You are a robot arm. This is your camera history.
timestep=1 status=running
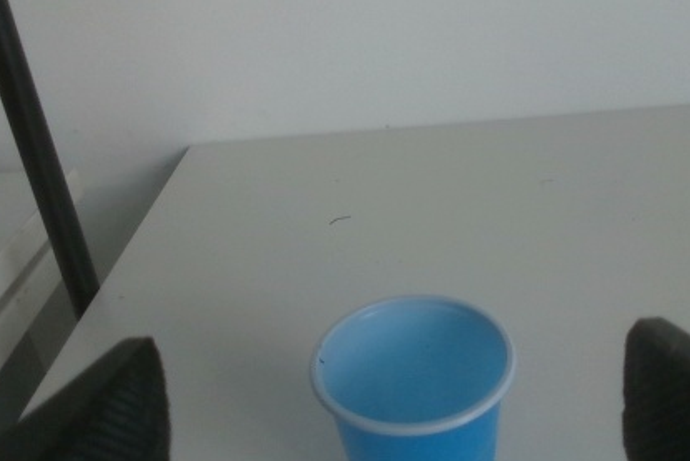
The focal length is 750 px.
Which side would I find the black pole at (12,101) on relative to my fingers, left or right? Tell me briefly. Left, no doubt.
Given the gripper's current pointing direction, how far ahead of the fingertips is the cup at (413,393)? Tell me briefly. The cup at (413,393): 17.6 centimeters.
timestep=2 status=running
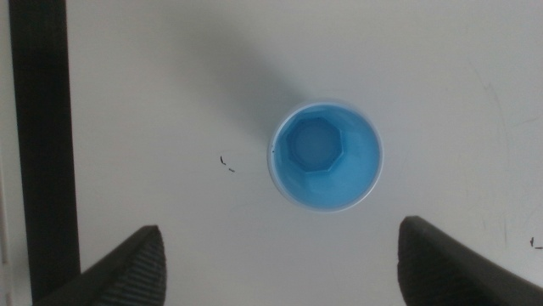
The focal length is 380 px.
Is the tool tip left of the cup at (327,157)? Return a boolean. true
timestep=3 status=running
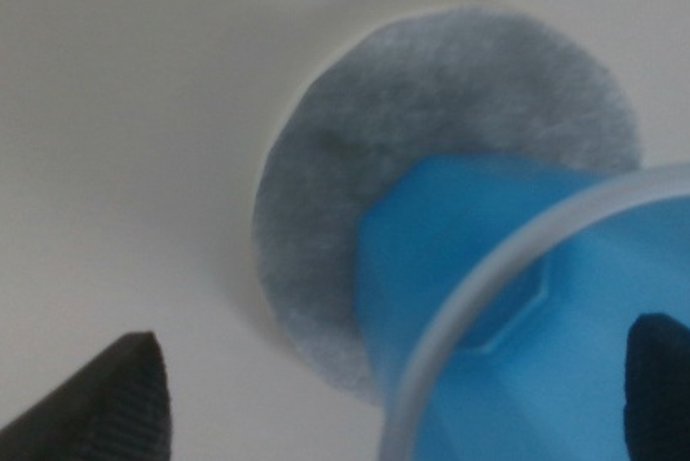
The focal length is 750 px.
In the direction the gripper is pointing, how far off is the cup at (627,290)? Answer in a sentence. It's 7.1 centimeters.
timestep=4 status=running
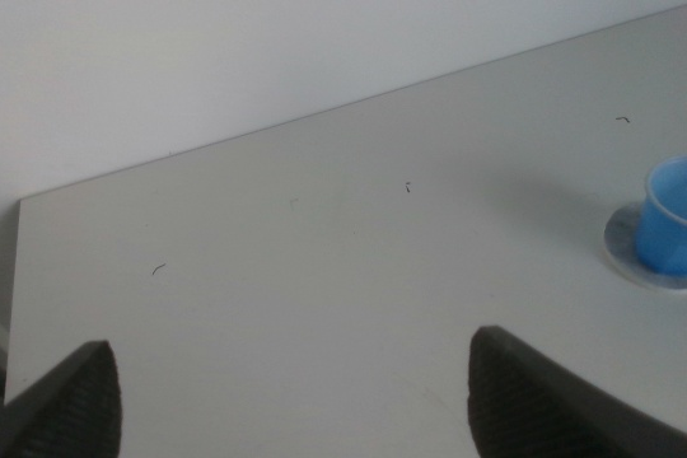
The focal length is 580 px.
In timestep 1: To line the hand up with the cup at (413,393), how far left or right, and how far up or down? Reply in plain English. 1.2 centimeters to the right and 12.9 centimeters down to line up with the cup at (413,393).
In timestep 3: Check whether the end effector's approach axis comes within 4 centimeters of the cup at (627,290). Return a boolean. false
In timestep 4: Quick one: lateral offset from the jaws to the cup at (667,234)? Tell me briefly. Maybe 28.0 centimeters to the right.
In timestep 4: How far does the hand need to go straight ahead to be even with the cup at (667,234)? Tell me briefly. 29.3 centimeters more.
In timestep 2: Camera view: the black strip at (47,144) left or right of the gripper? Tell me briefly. Hmm, left.
